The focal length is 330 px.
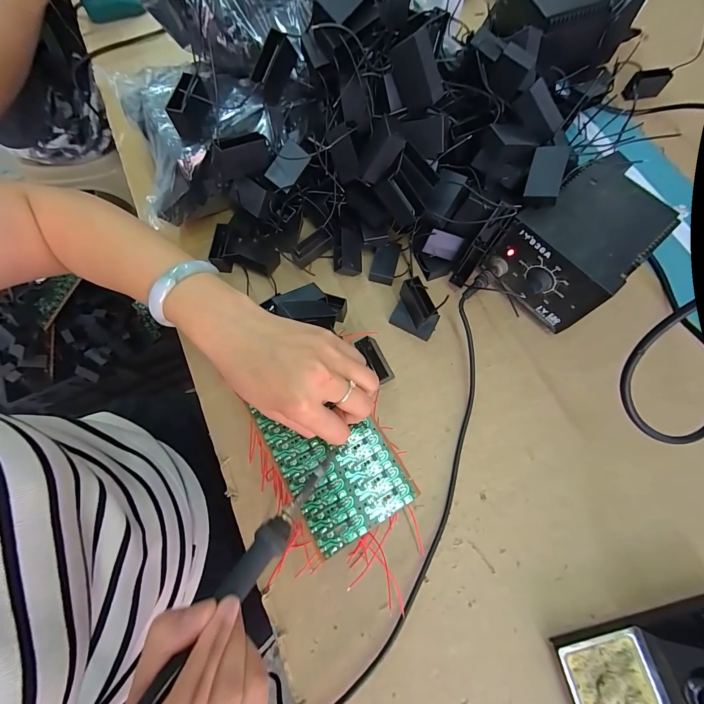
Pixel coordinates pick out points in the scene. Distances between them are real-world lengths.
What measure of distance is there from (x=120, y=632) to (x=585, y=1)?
0.845 metres

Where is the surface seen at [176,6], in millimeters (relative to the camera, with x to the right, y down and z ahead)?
(-162, -318, 302)

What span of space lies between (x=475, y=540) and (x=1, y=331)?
0.958 metres

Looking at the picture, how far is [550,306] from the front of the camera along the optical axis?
34.4 cm

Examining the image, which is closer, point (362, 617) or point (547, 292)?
point (362, 617)

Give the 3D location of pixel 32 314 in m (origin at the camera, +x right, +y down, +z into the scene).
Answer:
(-0.685, -0.080, 0.704)

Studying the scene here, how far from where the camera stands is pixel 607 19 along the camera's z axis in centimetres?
42.7

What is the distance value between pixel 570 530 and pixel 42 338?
1002 millimetres

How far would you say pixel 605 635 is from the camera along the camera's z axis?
27.3cm

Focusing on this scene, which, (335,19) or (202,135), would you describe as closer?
(335,19)

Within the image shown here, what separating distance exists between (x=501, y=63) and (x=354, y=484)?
1.289 ft

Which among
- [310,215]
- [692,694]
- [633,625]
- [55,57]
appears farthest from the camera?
[55,57]

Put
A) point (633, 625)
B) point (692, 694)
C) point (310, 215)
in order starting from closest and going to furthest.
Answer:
point (692, 694) → point (633, 625) → point (310, 215)

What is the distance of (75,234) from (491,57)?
391 mm

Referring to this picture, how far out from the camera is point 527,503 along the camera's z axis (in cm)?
31.9

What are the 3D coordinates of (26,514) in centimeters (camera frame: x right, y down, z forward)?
(-19.3, 9.6, 19.4)

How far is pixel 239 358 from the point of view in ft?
0.737

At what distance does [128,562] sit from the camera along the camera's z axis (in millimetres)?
276

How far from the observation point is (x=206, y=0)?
30.3 cm

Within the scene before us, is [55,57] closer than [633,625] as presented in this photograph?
No

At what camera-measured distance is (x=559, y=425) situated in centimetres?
33.8

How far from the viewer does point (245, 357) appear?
22.4cm

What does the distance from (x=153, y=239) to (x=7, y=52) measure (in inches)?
27.64
